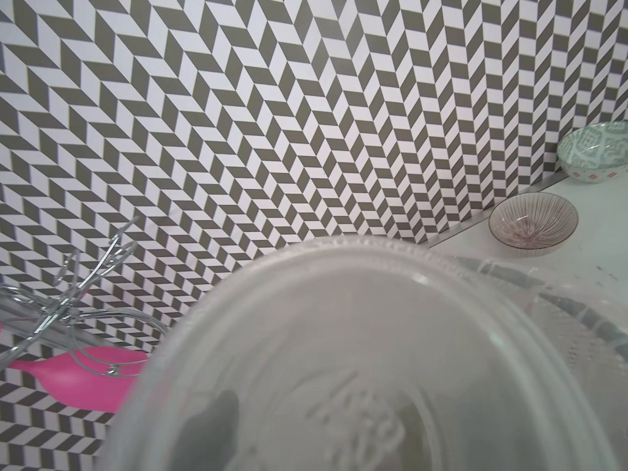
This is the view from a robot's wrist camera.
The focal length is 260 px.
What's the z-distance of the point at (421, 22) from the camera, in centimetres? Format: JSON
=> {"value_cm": 32.7}
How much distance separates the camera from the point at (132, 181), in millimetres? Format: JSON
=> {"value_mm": 419}
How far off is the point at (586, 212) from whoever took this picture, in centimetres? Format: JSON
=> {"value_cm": 39.9}
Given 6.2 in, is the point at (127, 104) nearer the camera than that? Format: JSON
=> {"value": false}
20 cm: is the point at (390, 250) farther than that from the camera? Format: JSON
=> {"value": false}
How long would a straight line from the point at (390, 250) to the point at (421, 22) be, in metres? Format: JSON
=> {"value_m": 0.363}
